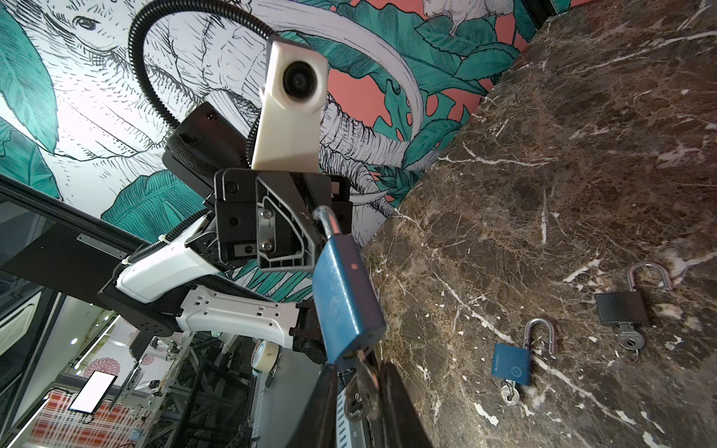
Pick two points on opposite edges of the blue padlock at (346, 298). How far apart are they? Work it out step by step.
Real size: about 6.3 cm
Opposite edges: (325, 206), (358, 349)
Size in the image = sqrt((358 - 325)^2 + (349 - 206)^2) = 147 px
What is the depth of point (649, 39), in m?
0.35
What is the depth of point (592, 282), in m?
0.27
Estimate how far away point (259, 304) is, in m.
0.46
